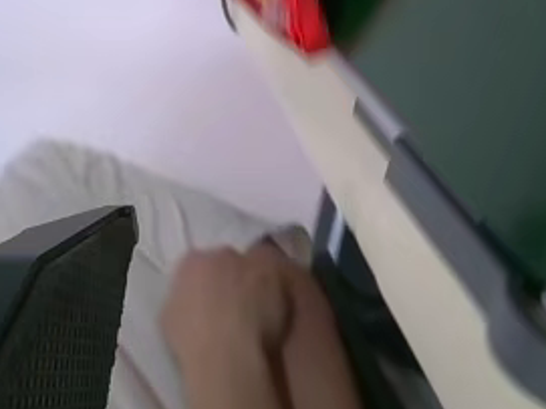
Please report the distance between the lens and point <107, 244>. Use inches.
That's 3.8 inches.
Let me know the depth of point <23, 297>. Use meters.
It's roughly 0.074 meters from the lens.
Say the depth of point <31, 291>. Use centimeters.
That's 7.4 centimeters.
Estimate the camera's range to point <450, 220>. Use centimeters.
Close to 17.0 centimeters.
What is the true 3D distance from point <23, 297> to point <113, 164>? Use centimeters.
It comes to 66.9 centimeters.
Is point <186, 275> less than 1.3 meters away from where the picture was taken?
yes
